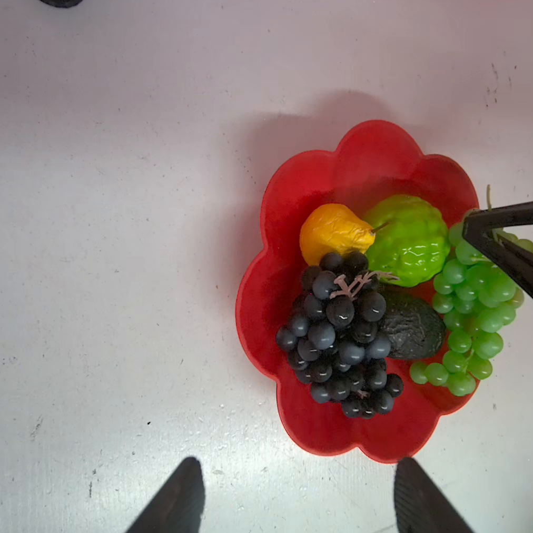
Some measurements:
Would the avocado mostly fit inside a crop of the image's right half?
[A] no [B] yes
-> B
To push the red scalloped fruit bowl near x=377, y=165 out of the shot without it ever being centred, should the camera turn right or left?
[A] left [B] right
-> A
